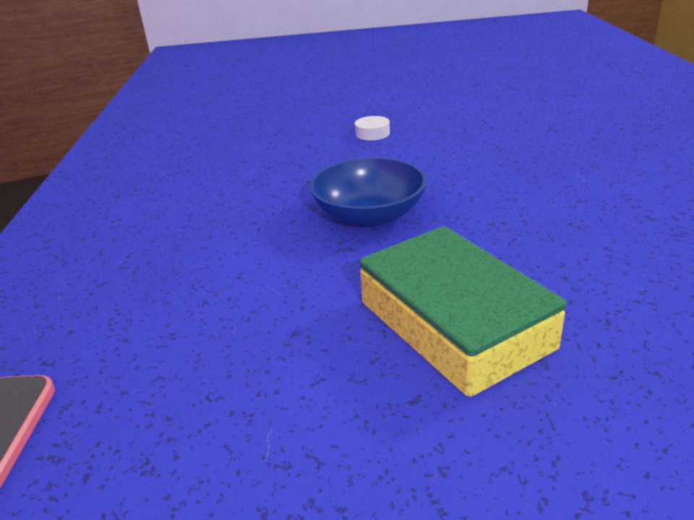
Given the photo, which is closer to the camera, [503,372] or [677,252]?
[503,372]

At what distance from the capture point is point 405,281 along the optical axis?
0.341 meters

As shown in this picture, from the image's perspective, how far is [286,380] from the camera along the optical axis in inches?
12.92

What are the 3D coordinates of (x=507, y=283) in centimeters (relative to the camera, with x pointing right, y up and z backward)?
(8.8, -1.3, -33.2)

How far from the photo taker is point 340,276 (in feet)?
1.340

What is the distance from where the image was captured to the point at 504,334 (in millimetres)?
298

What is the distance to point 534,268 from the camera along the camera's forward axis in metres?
0.401

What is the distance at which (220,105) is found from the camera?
73.9 centimetres

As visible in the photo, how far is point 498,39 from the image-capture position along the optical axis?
2.987 feet

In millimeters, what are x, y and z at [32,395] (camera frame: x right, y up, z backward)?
(-166, -72, -321)

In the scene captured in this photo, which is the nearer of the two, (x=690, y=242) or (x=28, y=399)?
(x=28, y=399)

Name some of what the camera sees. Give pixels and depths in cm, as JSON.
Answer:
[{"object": "bowl", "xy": [368, 190], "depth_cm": 50.1}]

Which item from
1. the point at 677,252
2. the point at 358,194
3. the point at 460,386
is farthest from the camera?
the point at 358,194

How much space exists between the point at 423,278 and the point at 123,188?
0.335 meters

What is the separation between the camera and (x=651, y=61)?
2.504 feet

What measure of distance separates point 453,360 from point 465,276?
0.180ft

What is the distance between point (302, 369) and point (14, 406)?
150 millimetres

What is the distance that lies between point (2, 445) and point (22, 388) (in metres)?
0.040
